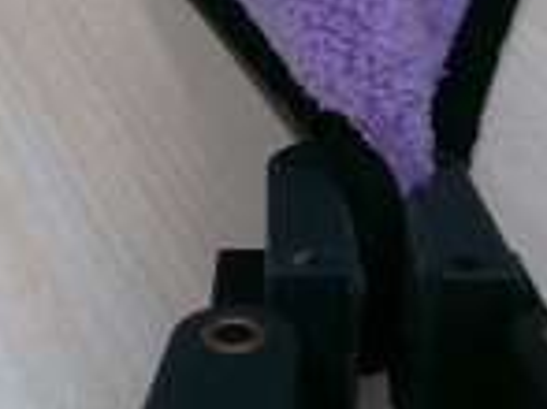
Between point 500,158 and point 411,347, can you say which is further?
point 500,158

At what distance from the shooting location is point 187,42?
12.2 cm

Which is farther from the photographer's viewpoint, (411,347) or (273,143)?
(273,143)

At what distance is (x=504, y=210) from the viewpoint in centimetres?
12.4

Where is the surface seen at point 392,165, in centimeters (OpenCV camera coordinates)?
(1.4, -0.5, 9.2)

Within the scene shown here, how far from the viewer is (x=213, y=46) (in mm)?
122

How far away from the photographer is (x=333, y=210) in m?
0.084

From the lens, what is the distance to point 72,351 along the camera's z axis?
11.1 cm

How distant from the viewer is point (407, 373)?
80 millimetres

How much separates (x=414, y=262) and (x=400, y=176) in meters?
0.016

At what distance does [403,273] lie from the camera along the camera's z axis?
85mm

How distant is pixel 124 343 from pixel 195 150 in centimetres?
2.8

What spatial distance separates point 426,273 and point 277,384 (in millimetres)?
19

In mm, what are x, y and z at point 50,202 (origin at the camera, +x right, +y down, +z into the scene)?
(-33, 0, 119)

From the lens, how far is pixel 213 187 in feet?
0.358

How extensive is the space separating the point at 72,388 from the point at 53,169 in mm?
33

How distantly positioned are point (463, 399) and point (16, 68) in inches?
3.47

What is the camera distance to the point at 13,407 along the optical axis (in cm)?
10.7

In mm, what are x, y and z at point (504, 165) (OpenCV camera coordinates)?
(34, -6, 118)

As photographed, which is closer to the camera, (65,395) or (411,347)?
(411,347)
